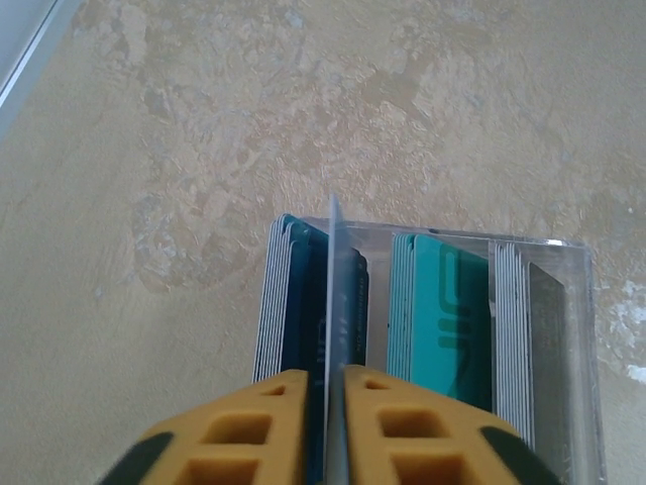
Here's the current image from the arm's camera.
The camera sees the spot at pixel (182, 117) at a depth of 23 cm.
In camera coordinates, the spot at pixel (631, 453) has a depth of 15 cm.
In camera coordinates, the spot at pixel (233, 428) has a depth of 7 cm.
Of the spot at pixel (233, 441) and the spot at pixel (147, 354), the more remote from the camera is the spot at pixel (147, 354).
